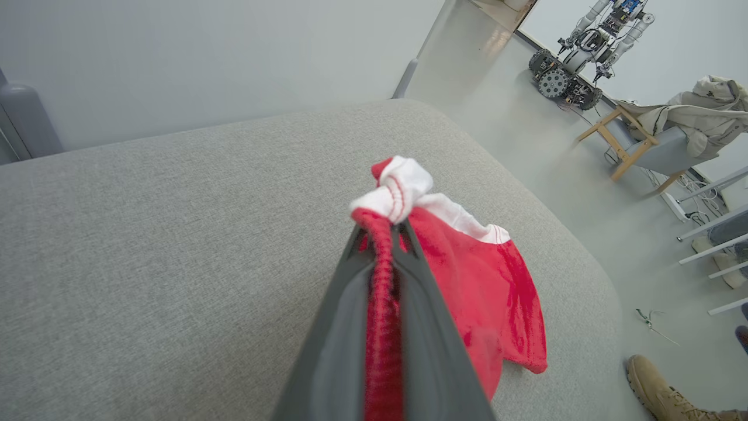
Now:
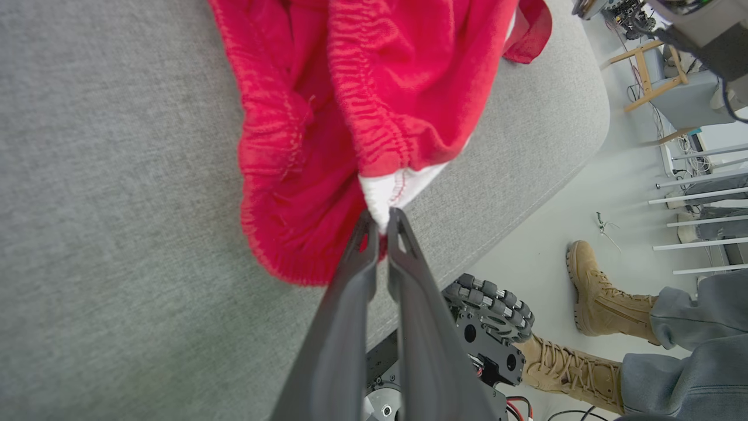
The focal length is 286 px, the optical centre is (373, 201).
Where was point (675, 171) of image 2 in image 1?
[688, 214]
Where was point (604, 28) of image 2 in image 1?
[558, 110]
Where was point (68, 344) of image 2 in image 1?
out of view
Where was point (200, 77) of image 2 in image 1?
out of view
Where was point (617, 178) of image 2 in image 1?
[638, 253]
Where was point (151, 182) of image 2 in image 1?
out of view
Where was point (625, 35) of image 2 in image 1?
[580, 107]
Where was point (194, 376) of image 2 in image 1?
out of view
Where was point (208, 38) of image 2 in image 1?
out of view
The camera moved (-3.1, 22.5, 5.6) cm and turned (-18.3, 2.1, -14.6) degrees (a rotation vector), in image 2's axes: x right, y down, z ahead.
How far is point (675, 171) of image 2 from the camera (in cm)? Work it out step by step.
Same point in image 1: (688, 214)
Lens distortion: too large to triangulate
Estimated depth ≈ 182.8 cm
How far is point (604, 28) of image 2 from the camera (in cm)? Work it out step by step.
Same point in image 1: (558, 110)
Lens distortion: too large to triangulate
Estimated depth ≈ 191.0 cm
